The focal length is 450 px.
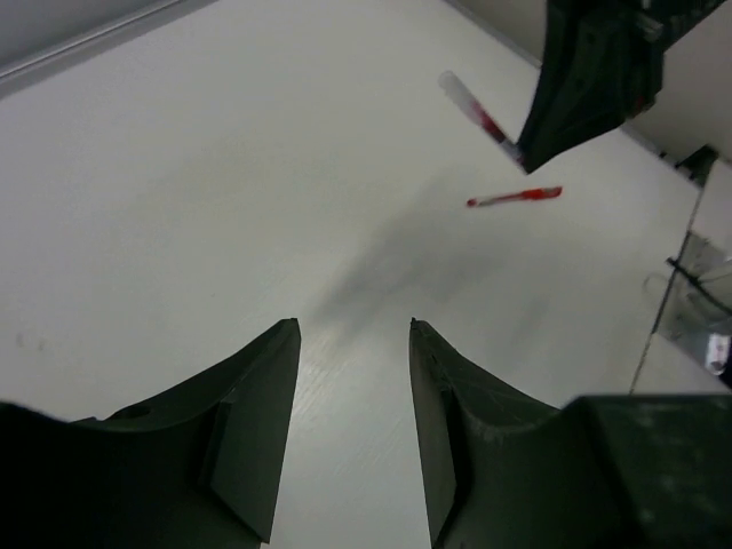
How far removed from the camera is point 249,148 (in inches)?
19.60

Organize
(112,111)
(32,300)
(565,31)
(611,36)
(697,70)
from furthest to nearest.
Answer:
1. (697,70)
2. (112,111)
3. (32,300)
4. (565,31)
5. (611,36)

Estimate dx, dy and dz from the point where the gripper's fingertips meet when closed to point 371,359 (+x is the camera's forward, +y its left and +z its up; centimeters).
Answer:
(27.7, -0.7, -6.2)

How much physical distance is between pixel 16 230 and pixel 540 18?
2.653 feet

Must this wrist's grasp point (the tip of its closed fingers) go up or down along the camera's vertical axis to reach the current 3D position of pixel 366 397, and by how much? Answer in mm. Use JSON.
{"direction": "down", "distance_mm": 94}

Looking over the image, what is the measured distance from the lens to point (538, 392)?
0.459 meters

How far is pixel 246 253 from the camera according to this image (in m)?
0.441

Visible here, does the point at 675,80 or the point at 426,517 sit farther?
the point at 675,80

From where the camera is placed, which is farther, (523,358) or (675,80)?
(675,80)

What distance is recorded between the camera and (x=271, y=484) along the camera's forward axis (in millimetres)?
116

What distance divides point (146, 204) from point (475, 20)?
61.0 centimetres

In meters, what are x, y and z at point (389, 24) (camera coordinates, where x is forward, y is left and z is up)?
(0.666, -0.029, 0.375)

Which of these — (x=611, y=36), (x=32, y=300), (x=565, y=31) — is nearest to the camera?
(x=611, y=36)

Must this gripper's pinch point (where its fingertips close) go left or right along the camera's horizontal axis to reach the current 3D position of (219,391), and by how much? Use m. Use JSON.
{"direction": "left", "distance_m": 0.023}

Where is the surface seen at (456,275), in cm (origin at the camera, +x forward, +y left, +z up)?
(49.6, -9.6, 0.0)

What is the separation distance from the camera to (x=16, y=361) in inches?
13.70

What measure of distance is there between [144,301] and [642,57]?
1.390 feet

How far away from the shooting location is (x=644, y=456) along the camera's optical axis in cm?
3.2

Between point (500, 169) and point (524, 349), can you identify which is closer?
point (524, 349)

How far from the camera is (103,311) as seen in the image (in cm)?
38.1

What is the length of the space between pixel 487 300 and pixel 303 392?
0.739ft

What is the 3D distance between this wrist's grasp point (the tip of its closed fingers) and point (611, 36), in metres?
0.247

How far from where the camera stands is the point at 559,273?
0.537 m

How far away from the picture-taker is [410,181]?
0.539m

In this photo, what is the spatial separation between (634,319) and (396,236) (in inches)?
12.13

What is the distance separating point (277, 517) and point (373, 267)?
0.806 feet

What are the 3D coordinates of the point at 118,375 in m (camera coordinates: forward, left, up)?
(0.362, 0.205, -0.082)
